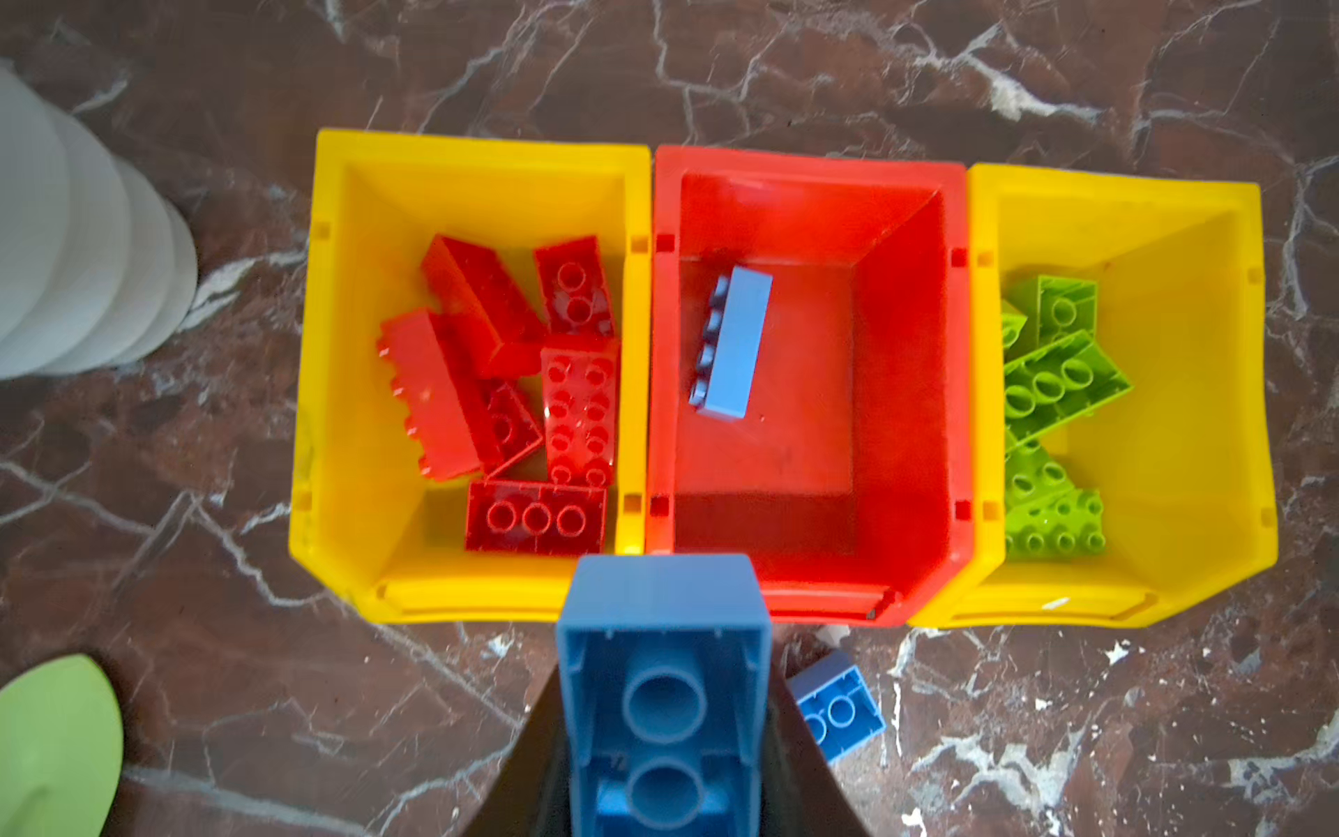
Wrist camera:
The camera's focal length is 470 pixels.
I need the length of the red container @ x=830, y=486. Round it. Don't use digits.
Seven inches
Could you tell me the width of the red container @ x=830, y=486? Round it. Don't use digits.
Five inches
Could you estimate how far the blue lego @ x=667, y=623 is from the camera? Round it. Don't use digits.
Three inches
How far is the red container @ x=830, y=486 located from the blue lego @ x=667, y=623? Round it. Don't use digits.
Eight inches
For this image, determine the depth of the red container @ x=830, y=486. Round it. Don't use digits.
Ten inches
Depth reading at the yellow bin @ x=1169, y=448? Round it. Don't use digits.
Eight inches
